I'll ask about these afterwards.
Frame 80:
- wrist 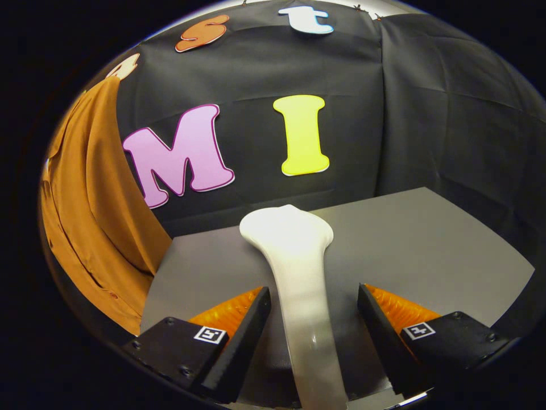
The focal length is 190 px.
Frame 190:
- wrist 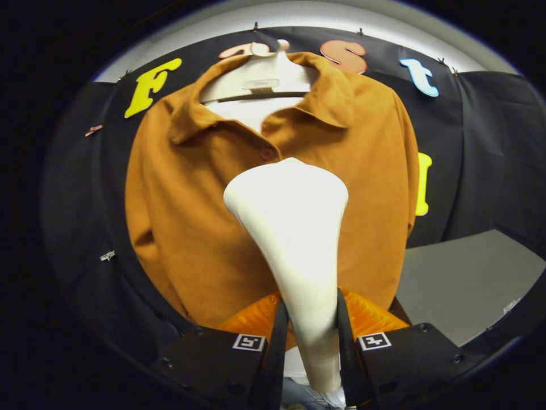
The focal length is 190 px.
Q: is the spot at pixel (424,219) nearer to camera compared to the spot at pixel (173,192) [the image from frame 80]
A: yes
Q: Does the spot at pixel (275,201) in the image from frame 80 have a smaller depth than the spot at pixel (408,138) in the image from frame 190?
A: no
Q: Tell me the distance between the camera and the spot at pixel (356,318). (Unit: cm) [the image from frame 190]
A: 8.1
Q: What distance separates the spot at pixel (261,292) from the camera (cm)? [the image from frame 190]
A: 21.6
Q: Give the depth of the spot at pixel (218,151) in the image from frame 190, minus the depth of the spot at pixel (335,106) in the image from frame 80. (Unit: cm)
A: -36.5
